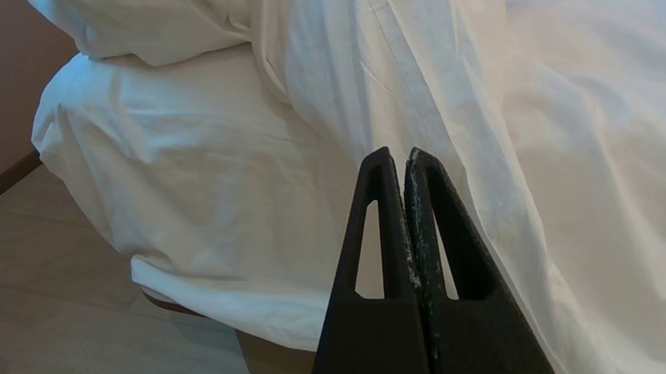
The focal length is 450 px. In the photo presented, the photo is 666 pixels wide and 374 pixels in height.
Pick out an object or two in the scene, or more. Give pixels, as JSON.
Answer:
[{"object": "duvet", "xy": [411, 68]}]

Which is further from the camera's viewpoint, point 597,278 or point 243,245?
point 243,245

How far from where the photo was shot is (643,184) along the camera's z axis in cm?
25.8

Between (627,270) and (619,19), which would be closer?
(627,270)

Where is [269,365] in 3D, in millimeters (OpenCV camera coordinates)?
(-102, 292, 753)

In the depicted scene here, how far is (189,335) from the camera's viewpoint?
34.35 inches

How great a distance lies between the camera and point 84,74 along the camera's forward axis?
0.505 metres

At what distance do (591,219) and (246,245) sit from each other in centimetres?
36.0

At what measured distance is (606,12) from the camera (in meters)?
0.365

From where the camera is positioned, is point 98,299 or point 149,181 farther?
point 98,299

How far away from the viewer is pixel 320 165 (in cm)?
41.9

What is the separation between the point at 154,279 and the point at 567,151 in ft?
1.600

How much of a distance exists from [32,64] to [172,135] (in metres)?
1.038

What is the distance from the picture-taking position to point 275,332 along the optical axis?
514 millimetres

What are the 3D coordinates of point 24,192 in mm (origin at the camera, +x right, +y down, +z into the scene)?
(-775, 14, 1203)

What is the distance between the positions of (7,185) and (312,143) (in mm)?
1150

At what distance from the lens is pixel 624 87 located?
277 mm

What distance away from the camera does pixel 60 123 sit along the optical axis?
51.3cm
